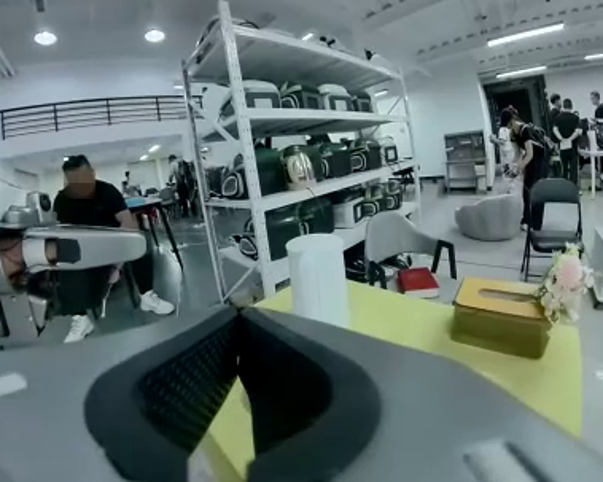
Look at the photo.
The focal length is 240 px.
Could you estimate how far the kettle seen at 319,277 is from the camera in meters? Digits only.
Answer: 0.56
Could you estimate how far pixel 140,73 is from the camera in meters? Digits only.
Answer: 4.83
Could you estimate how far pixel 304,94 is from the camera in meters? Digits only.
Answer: 1.34
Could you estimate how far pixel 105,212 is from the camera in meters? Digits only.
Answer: 1.32
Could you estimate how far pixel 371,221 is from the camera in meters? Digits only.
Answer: 1.50
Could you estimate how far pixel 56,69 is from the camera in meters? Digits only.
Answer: 3.15
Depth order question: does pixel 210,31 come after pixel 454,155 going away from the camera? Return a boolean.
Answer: False
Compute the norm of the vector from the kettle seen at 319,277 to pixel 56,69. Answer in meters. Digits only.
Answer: 8.14
